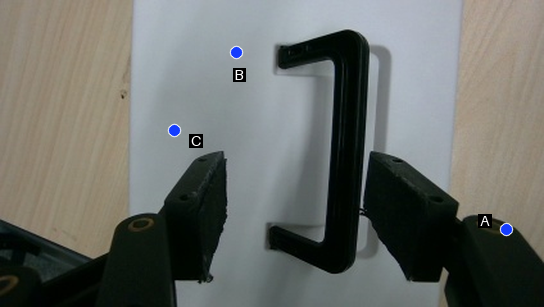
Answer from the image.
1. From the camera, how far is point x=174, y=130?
15.4 cm
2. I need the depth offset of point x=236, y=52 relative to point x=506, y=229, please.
8.3 cm
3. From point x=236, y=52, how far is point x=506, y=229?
13.2 cm
